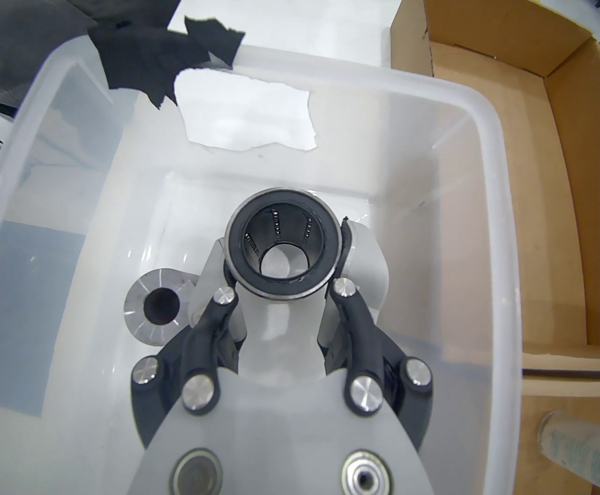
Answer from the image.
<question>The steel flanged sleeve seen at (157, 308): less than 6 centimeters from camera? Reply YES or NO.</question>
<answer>NO</answer>
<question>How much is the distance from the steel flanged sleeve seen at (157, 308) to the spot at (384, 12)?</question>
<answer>about 37.7 centimeters</answer>
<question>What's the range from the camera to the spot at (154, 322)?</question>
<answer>about 11.0 centimeters</answer>
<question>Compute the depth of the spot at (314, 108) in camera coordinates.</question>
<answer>about 10.9 centimeters</answer>
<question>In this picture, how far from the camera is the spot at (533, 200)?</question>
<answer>about 19.4 centimeters</answer>
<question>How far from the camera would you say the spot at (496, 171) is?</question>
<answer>about 8.6 centimeters</answer>
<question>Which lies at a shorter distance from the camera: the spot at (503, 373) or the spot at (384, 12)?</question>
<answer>the spot at (503, 373)</answer>
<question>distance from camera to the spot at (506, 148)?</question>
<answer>about 20.5 centimeters</answer>
